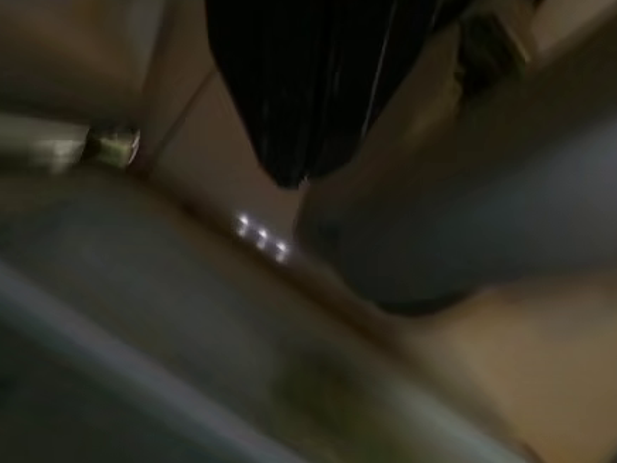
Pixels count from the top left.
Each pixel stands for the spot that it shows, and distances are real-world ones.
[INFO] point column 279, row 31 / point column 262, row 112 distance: 1.5 centimetres
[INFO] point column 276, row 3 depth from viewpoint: 7.1 centimetres
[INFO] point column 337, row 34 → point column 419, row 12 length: 1.1 centimetres
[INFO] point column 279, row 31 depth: 7.4 centimetres
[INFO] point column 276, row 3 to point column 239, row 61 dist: 1.2 centimetres
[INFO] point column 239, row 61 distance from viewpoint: 8.0 centimetres
